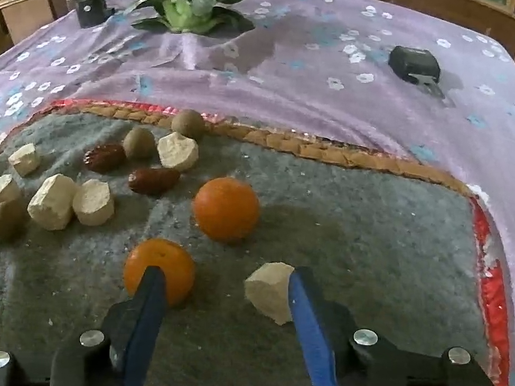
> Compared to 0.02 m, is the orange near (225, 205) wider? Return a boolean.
True
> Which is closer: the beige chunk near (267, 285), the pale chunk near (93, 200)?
The beige chunk
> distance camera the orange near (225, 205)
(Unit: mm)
158 mm
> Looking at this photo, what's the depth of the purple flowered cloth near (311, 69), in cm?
30.6 cm
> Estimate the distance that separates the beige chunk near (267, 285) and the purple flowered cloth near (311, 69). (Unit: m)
0.249 m
